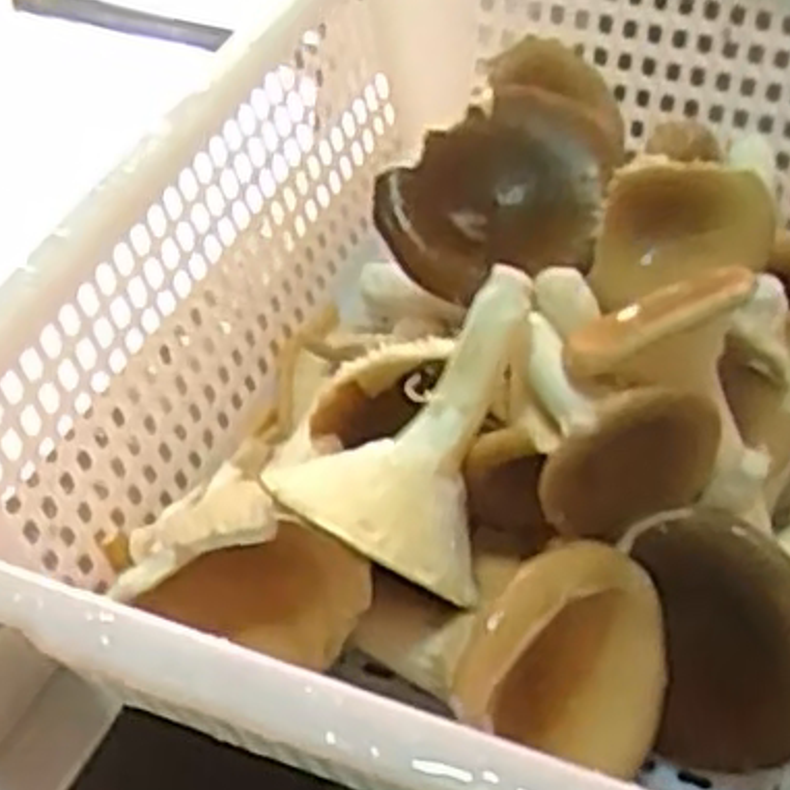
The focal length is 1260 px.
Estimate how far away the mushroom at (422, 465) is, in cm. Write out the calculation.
Opposite edges: (503, 268), (439, 599)
Real size ≈ 10.6 cm
Size in pixels = √((503 - 439)² + (599 - 268)²) = 337 px
Distance = focal length · real size / size in pixels = 1260 · 10.6 / 337 = 39.6 cm
